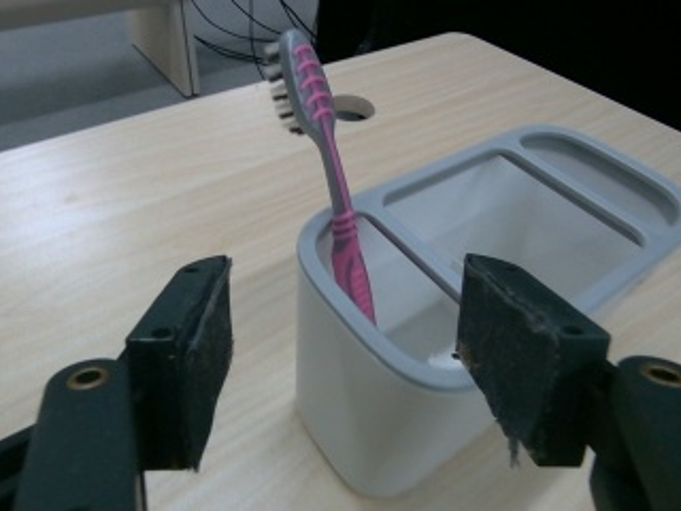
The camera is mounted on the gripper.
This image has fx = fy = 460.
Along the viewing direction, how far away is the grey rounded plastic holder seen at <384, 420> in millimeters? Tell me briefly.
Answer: Roughly 144 millimeters.
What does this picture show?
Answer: A pink and grey toothbrush stands in a white and grey plastic holder on a light wooden table, with two dark gripper fingers in front.
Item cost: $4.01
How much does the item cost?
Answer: The item costs $4.01.
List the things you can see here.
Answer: Toothbrush, plastic holder, wooden table, gripper fingers, cables
